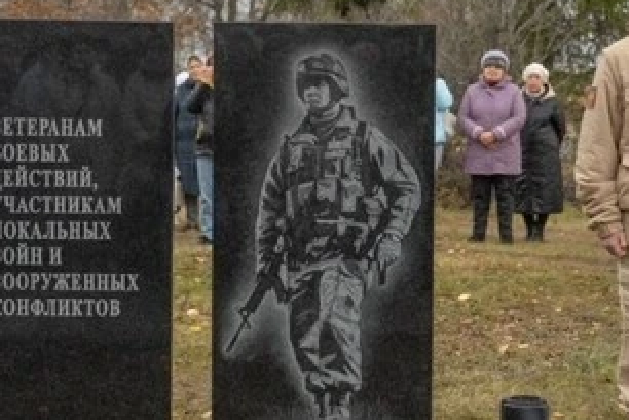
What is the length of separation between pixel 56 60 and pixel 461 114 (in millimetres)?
8986

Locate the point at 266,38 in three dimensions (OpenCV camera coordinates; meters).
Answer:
(-0.18, -0.65, 5.20)

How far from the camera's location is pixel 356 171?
5247mm

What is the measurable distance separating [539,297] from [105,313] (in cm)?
579

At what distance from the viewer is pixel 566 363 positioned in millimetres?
8443

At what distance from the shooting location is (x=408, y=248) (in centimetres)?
530

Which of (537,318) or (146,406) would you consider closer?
(146,406)

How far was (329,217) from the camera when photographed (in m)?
5.24

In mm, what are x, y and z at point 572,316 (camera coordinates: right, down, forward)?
(1786, 736, 9828)

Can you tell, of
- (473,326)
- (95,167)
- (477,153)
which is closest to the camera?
(95,167)

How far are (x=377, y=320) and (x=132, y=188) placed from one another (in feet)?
3.48

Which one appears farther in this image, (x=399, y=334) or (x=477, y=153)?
(x=477, y=153)

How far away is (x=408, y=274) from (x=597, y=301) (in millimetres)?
5288

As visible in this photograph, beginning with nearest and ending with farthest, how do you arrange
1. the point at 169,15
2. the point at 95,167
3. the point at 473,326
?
the point at 95,167 < the point at 473,326 < the point at 169,15

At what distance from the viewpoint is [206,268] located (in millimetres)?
11205

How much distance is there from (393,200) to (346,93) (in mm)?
443

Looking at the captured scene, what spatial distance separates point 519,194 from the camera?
14548 mm

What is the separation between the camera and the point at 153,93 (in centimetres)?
515

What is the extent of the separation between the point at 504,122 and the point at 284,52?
8.34 metres

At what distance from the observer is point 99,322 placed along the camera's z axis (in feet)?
17.0

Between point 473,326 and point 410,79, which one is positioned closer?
point 410,79

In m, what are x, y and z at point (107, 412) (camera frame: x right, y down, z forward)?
(-0.79, 0.78, 5.23)

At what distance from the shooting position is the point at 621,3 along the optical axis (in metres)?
33.5
